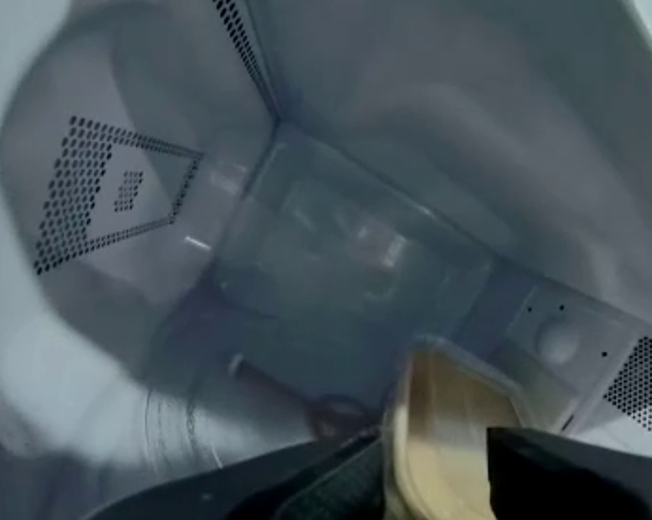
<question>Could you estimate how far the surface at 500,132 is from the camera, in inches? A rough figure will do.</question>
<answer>5 inches</answer>
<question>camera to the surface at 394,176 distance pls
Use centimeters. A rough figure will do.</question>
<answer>25 centimeters</answer>
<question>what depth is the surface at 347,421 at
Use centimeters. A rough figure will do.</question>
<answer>19 centimeters</answer>
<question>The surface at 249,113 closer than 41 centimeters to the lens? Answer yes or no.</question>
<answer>yes</answer>
